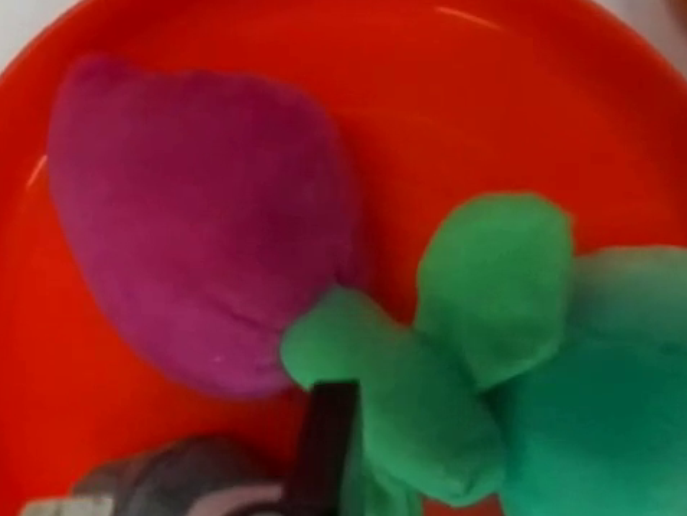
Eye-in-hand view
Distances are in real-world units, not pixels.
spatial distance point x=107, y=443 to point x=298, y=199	90 mm.
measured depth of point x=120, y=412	248 mm.
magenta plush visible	Yes.
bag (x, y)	No bag in view.
